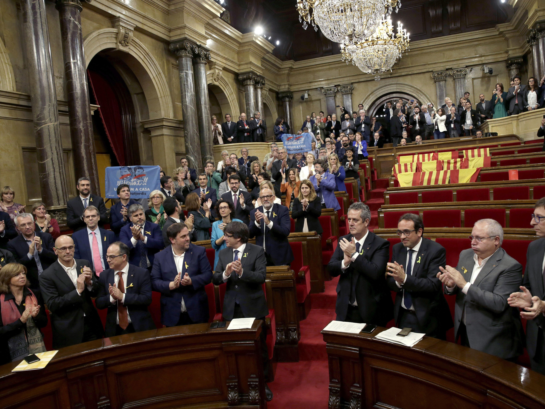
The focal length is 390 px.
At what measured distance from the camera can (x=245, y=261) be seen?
2.66 m

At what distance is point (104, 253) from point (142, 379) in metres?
1.35

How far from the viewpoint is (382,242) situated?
244cm

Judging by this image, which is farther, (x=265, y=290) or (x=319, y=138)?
(x=319, y=138)

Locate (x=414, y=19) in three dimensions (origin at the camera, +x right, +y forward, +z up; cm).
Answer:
(499, 1338, 649)

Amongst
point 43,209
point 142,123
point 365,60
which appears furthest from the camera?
point 365,60

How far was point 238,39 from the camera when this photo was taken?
1140 centimetres

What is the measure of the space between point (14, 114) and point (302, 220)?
4428 mm

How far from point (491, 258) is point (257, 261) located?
1.43 m

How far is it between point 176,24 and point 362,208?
7866 millimetres

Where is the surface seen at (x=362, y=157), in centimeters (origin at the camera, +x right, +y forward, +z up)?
(190, 804, 98)

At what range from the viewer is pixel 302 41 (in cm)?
1469

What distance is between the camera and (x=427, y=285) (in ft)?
7.01

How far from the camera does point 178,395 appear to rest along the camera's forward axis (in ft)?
7.29

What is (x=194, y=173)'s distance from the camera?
23.7ft

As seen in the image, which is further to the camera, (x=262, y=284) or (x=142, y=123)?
(x=142, y=123)

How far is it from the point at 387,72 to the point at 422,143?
5955 mm

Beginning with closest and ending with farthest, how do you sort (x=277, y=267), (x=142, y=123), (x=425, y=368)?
(x=425, y=368), (x=277, y=267), (x=142, y=123)

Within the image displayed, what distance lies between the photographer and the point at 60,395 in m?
2.03

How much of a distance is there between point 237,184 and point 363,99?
11.3 m

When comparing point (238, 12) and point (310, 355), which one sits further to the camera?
point (238, 12)

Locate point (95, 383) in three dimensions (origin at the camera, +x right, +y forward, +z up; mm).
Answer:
(-957, 2111, -971)

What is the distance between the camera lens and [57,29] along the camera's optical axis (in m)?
6.07
